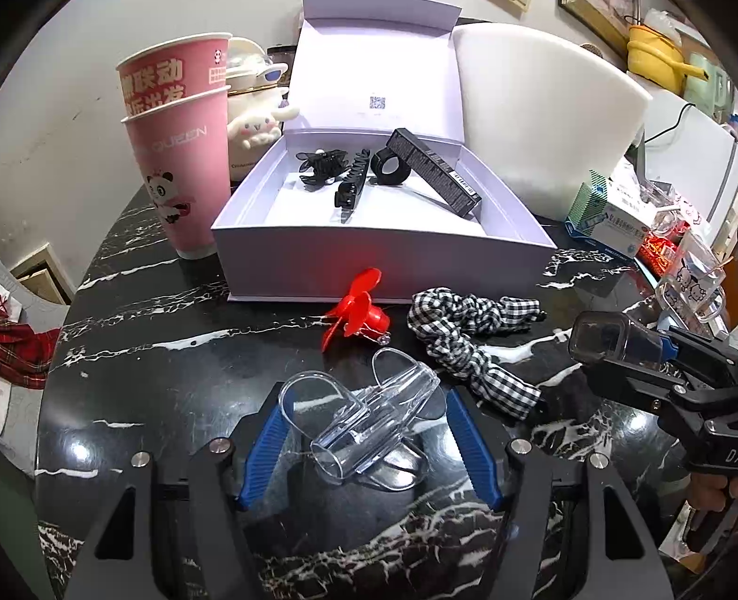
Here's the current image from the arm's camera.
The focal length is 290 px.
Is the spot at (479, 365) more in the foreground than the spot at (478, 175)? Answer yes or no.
Yes.
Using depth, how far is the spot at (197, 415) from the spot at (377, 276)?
12.9 centimetres
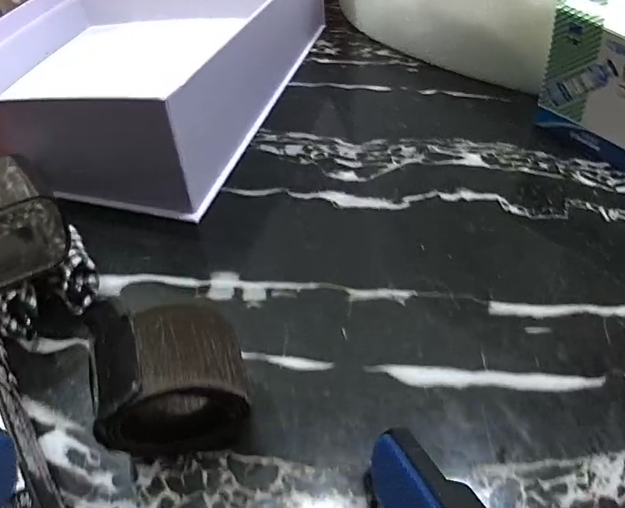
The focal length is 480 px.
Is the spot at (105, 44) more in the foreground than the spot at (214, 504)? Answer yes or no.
No.
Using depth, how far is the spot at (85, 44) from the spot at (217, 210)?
25.4 centimetres
